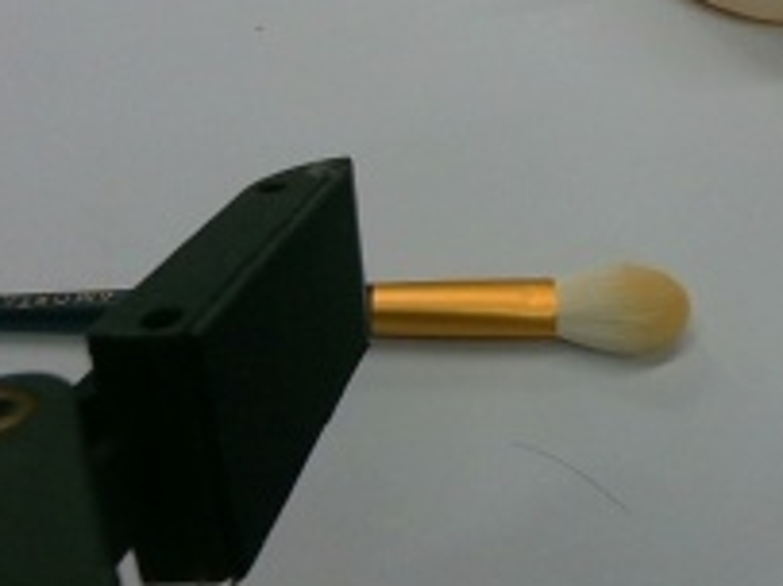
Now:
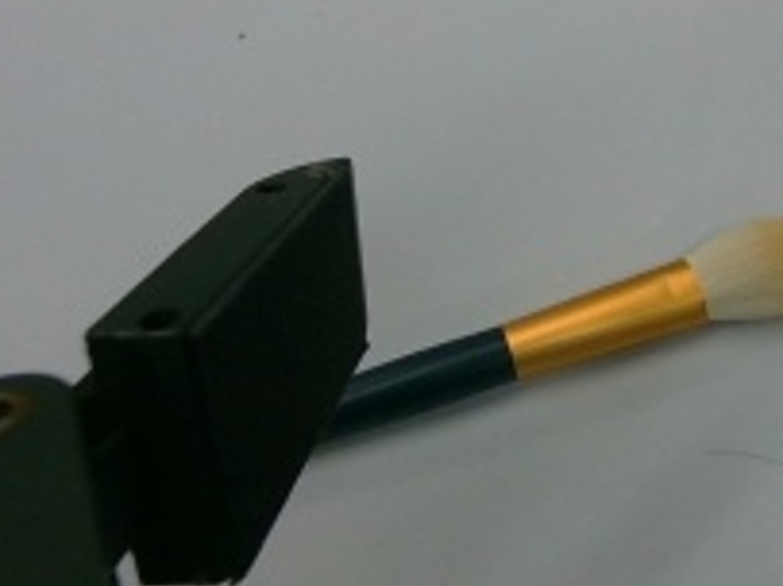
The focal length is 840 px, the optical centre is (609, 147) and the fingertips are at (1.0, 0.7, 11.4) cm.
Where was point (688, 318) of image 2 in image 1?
[536, 326]
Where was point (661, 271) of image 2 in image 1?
[527, 283]
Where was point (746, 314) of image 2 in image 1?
[590, 338]
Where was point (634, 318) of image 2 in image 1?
[487, 311]
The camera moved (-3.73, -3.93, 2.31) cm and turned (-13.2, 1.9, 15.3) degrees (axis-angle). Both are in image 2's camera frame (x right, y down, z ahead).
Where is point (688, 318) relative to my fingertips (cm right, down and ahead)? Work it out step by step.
In image 1: (536, 326)
Lens distortion: small
Without the rotation = (536, 326) rotated by (13.2, -1.9, -15.3) degrees = (534, 148)
Shift in y = 148 - 318 = -170 px
Pixels from centre = 148 - 147 = 1 px
Depth = (focal length × move down - pixels from centre × move ahead) / shift = (840 × (-3.93) - 1 × 2.31) / (-170) = (-3301.2 - 2.31) / (-170) = -3303.51 / (-170) = 19.4 cm
Right of the camera = (x - centre x) × depth / focal length = (688 - 609) × 19.4 / 840 = 1.8 cm
Down from the camera = (y - centre y) × depth / focal length = (318 - 147) × 19.4 / 840 = 3.9 cm
Offset = (right, down, depth) - fingertips = (1.8, 3.9, 19.4) - (1.0, 0.7, 11.4) = (0.8, 3.2, 8.0) cm
Between the fingers? no
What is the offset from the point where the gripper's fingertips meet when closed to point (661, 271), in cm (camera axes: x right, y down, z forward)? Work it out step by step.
In image 1: (527, 283)
Lens distortion: small
Without the rotation = (527, 283) rotated by (13.2, -1.9, -15.3) degrees = (513, 111)
Shift in y = 111 - 271 = -160 px
Pixels from centre = 111 - 147 = -36 px
Depth = (focal length × move down - pixels from centre × move ahead) / shift = (840 × (-3.93) - (-36) × 2.31) / (-160) = (-3301.2 - (-83.16)) / (-160) = -3218.04 / (-160) = 20.1 cm
Right of the camera = (x - centre x) × depth / focal length = (661 - 609) × 20.1 / 840 = 1.2 cm
Down from the camera = (y - centre y) × depth / focal length = (271 - 147) × 20.1 / 840 = 3.0 cm
Offset = (right, down, depth) - fingertips = (1.2, 3.0, 20.1) - (1.0, 0.7, 11.4) = (0.2, 2.3, 8.7) cm
Between the fingers? no
